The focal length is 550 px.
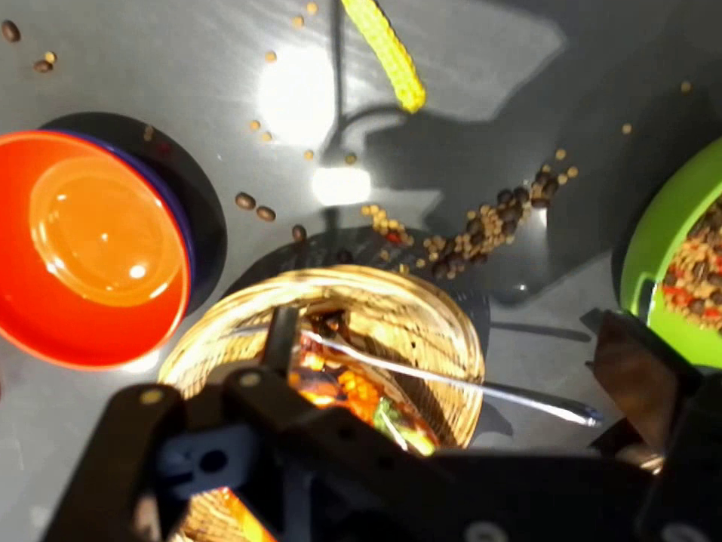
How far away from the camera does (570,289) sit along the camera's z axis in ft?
1.119

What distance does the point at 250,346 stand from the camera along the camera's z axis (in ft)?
1.061

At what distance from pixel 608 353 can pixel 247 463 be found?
104 millimetres

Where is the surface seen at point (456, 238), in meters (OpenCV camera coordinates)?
(0.057, -0.019, 0.332)

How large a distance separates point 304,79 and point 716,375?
0.248m

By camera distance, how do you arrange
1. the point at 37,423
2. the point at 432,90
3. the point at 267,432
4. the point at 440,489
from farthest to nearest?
the point at 37,423, the point at 432,90, the point at 267,432, the point at 440,489

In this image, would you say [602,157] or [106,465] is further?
[602,157]

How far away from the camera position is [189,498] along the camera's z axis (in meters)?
0.113

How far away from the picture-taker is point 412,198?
1.070 feet

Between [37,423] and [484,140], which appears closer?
[484,140]

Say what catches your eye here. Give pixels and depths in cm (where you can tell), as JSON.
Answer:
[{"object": "slender utensil", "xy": [508, 394]}, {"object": "woven basket", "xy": [437, 323], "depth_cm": 28.7}, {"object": "green bowl", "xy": [652, 233], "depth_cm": 25.7}]

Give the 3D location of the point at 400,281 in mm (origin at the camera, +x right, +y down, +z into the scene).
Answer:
(20, 5, 279)

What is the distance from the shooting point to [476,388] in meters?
0.297

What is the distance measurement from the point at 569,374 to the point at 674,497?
11.95 inches

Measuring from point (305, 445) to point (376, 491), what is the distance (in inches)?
0.59

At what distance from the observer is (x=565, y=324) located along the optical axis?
0.350 meters

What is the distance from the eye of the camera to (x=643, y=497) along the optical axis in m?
0.085

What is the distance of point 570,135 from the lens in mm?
308
